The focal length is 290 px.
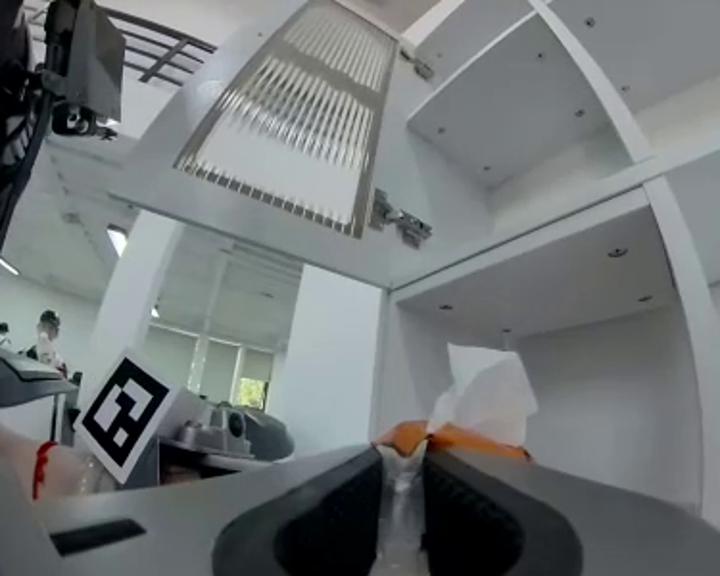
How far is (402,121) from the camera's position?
0.454m

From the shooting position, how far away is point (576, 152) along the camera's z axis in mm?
395

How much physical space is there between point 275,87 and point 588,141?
0.503 metres

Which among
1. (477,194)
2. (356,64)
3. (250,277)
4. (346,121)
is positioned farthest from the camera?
(250,277)

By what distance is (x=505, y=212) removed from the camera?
506mm

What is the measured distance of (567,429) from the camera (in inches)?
11.85

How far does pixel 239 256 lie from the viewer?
2.958m

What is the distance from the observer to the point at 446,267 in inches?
10.38

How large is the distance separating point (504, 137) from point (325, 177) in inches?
13.21

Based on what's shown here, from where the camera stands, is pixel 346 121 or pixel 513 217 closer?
pixel 346 121

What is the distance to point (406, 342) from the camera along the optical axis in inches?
12.40

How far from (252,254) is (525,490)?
10.173 ft

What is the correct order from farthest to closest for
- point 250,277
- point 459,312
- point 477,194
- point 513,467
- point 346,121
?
point 250,277 > point 477,194 > point 346,121 > point 459,312 > point 513,467

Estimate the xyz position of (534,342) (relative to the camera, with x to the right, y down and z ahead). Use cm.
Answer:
(26.1, 8.2, 38.1)

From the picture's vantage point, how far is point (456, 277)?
0.819 ft

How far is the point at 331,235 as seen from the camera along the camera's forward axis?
12.48 inches

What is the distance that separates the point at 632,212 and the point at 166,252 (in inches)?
71.21

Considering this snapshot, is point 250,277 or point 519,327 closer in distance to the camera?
point 519,327

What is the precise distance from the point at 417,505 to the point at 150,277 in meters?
1.662

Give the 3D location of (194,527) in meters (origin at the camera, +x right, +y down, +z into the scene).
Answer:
(-0.036, 0.048, 0.047)

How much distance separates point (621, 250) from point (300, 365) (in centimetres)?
129.4

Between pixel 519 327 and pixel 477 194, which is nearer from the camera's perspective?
pixel 519 327

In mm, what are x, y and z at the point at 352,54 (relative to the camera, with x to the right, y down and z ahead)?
(-27, -418, 447)
